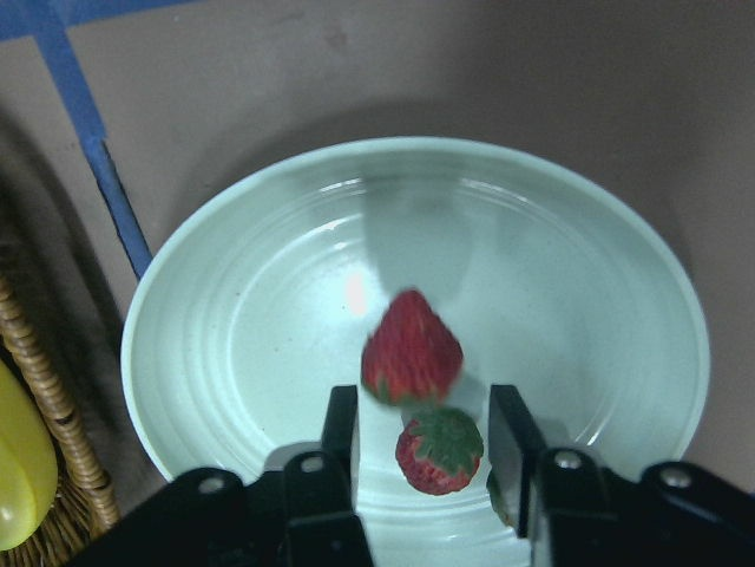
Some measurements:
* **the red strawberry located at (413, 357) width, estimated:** 1.2 in
